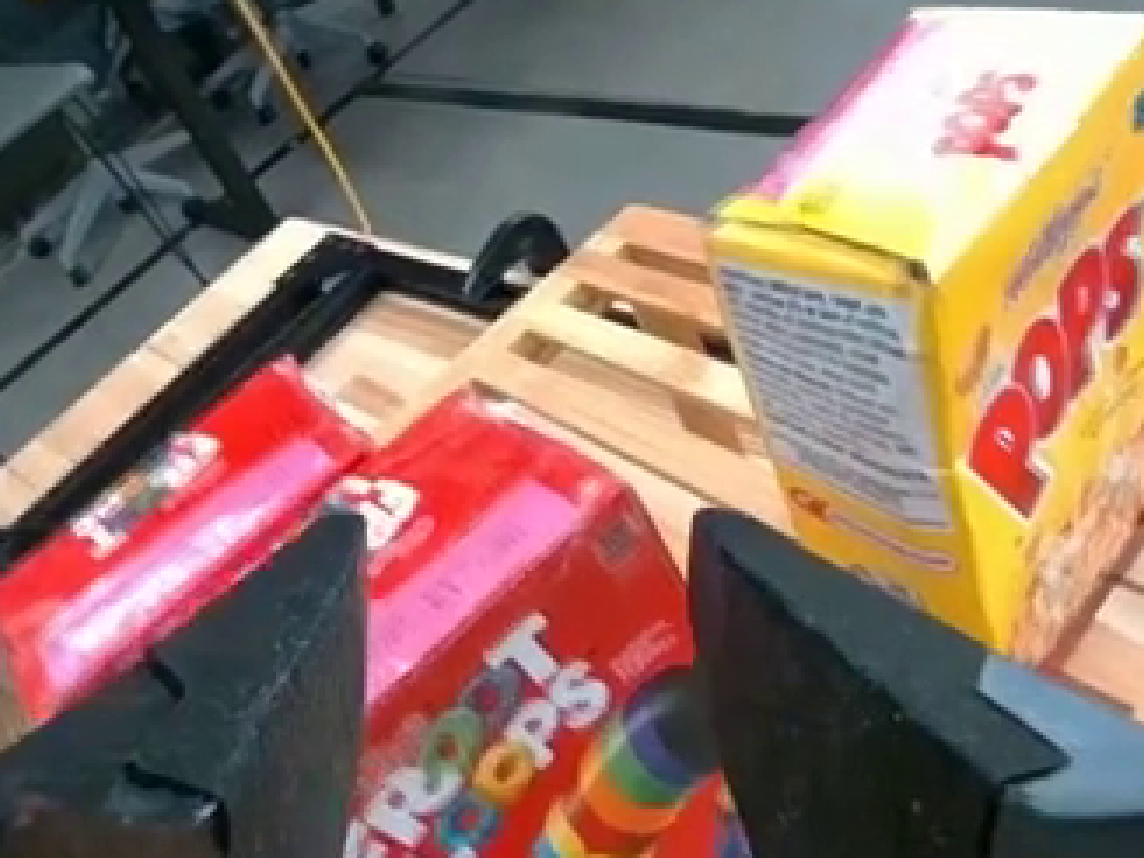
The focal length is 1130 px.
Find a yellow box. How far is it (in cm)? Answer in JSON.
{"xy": [939, 253], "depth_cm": 16.2}
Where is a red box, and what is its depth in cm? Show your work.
Location: (113, 586)
Opposite edges: (9, 667), (329, 407)
Apparent span = sqrt((329 - 9)**2 + (667 - 407)**2) = 412 px
True span ~ 6.7 cm
Distance = focal length * true span / apparent span = 1130 * 6.7 / 412 = 18.4 cm
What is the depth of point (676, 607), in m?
0.168
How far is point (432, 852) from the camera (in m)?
0.160
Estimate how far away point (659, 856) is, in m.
0.186
